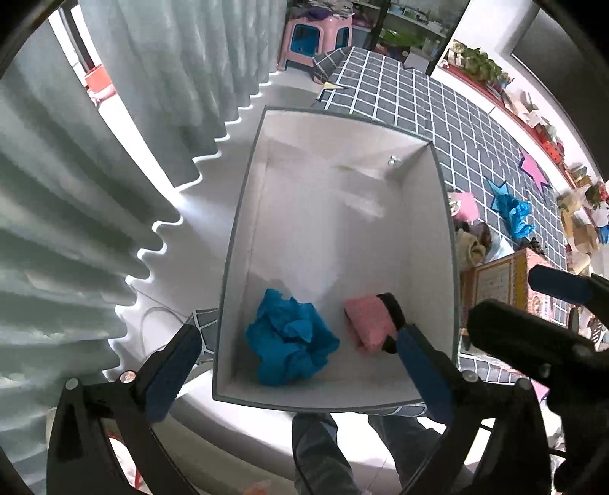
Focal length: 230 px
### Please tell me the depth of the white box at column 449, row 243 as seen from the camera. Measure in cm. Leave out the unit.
19.7

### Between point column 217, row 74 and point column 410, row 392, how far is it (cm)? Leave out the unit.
106.0

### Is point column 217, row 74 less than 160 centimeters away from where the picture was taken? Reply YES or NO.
YES.

